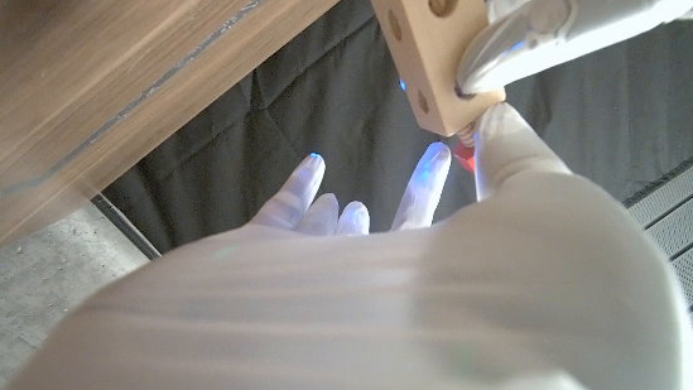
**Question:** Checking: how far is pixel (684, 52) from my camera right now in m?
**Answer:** 0.65

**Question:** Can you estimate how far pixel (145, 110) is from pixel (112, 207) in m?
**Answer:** 0.36

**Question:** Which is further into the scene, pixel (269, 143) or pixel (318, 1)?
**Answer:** pixel (269, 143)

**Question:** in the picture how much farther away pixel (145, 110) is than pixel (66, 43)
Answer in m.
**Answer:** 0.18

